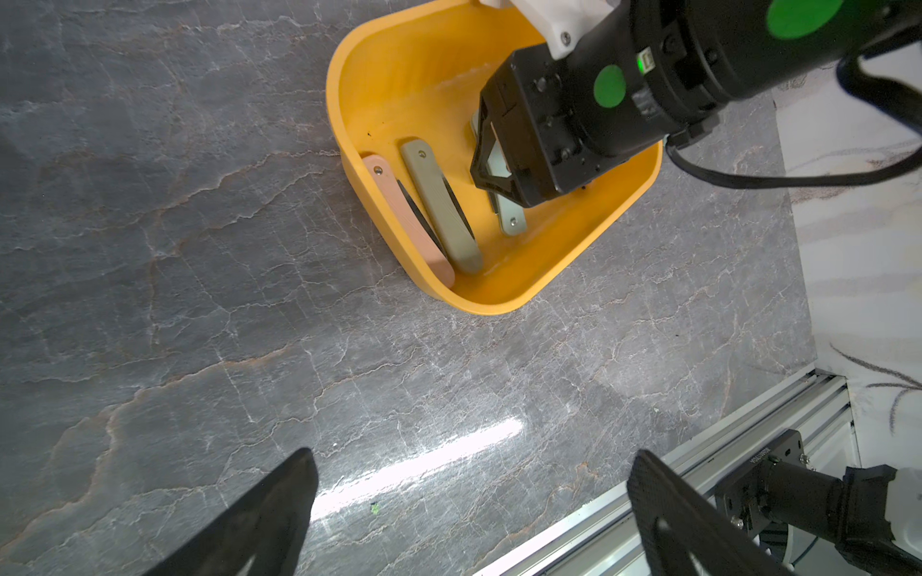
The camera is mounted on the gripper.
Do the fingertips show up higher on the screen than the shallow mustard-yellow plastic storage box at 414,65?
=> no
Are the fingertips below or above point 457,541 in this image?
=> above
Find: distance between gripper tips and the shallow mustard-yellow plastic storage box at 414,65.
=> 22.1 centimeters
